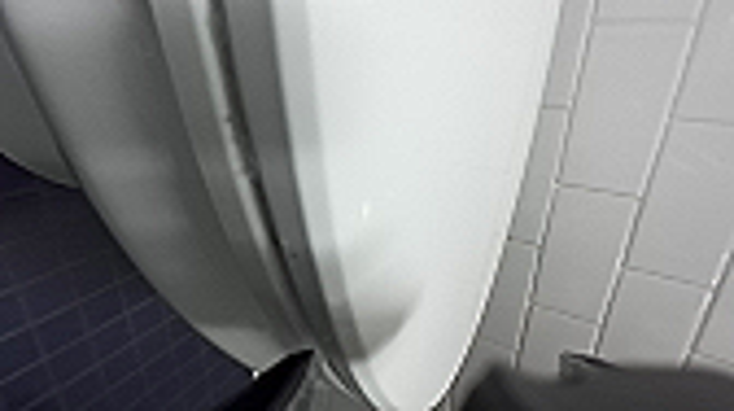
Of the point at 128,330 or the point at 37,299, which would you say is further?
the point at 128,330

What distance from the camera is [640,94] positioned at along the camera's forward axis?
1.144 feet

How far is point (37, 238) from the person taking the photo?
44.6 cm

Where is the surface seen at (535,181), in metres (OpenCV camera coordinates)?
(0.185, -0.037, 0.417)

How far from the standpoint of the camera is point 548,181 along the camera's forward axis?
1.345 ft

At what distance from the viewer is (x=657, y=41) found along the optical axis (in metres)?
0.33

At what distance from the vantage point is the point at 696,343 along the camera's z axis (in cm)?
39.1

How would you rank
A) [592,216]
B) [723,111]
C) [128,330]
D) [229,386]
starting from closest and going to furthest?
[723,111] < [592,216] < [128,330] < [229,386]

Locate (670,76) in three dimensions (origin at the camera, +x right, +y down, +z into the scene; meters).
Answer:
(0.266, -0.121, 0.335)

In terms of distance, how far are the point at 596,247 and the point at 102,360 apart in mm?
639

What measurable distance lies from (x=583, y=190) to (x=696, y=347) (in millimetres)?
195

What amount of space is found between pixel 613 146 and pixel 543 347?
0.25 m

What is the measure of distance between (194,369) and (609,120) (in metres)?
0.71

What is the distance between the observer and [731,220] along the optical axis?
1.137ft

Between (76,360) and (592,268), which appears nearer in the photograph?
(592,268)

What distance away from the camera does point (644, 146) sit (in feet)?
1.18

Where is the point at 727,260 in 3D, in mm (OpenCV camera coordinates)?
(335, 40, 357)

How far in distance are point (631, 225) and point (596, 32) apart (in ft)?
0.61

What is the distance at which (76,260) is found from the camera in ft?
1.59

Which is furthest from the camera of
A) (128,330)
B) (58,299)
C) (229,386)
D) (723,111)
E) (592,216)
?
(229,386)

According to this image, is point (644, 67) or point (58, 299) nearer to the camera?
point (644, 67)

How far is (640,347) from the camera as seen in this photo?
1.376ft

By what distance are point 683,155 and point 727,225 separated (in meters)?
0.07
